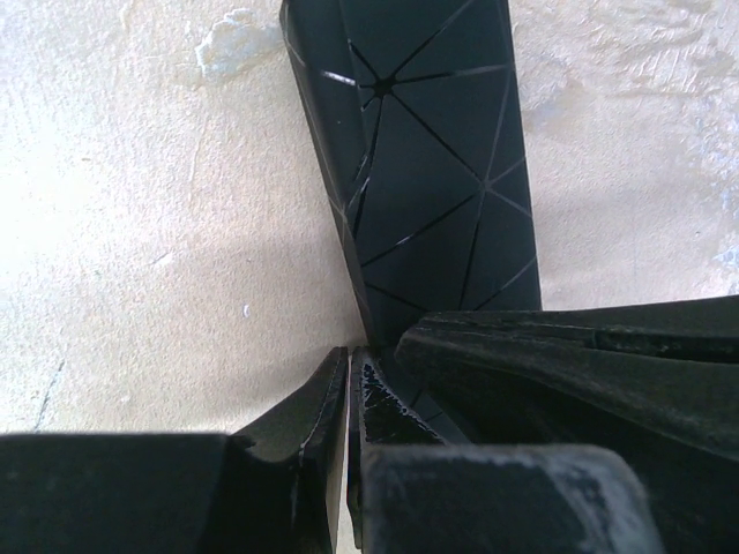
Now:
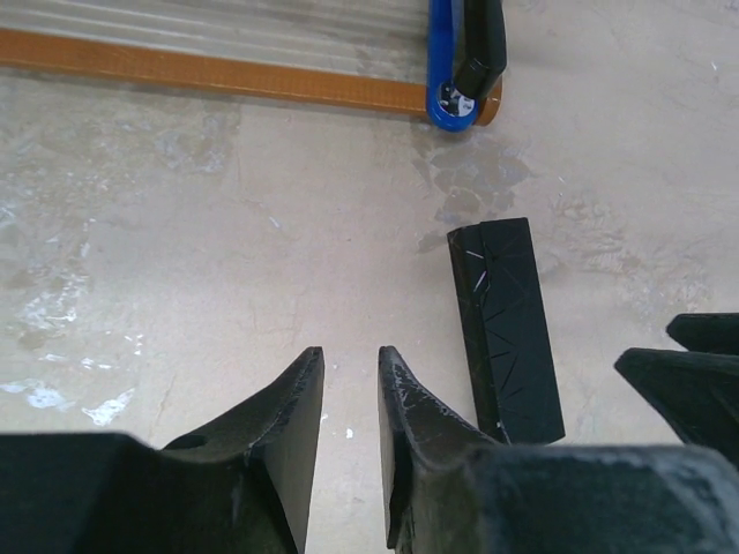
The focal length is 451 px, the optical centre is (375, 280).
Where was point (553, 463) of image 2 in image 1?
on the gripper
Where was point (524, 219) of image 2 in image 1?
out of view
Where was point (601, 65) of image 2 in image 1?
out of view
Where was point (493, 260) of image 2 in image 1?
[401, 87]
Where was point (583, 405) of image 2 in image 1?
hidden
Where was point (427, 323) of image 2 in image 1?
[262, 261]
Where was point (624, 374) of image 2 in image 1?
moved
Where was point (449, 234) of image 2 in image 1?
[281, 21]
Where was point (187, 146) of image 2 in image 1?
out of view
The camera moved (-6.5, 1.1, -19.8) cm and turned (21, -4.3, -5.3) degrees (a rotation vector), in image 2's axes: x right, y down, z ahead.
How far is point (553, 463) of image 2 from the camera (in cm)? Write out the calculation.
Same point in image 1: it moves with the camera, so can't triangulate
Depth by eye ≈ 3.2 cm
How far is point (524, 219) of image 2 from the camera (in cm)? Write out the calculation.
Same point in image 1: out of view, so can't triangulate
Depth by eye ≈ 32.5 cm
